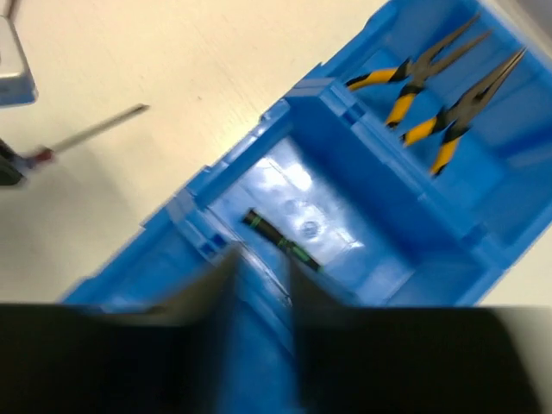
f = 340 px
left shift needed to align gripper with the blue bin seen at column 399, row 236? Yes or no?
No.
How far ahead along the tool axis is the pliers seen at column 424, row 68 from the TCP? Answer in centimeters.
21.7 cm.
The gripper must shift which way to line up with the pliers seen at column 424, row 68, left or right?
Right.
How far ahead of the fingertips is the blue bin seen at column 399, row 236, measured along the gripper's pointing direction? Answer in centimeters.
12.5 cm.
